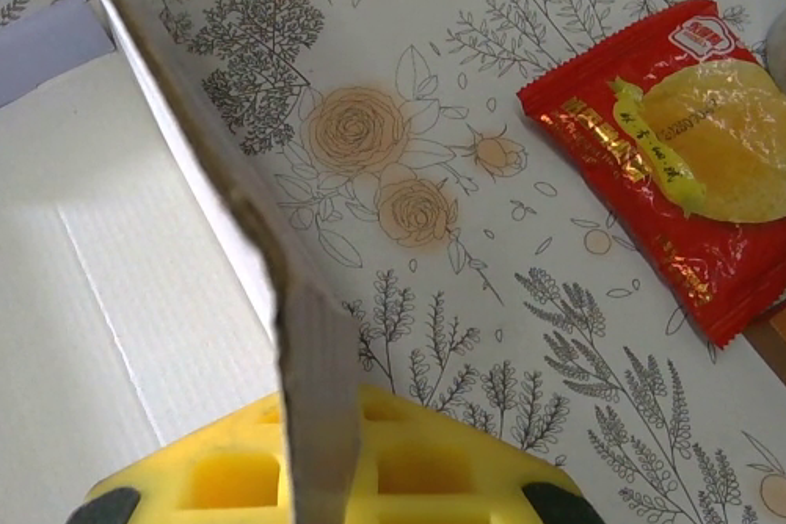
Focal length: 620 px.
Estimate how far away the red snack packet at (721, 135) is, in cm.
20.5
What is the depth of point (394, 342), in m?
0.213
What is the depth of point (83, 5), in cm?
25.2
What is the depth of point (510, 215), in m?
0.224
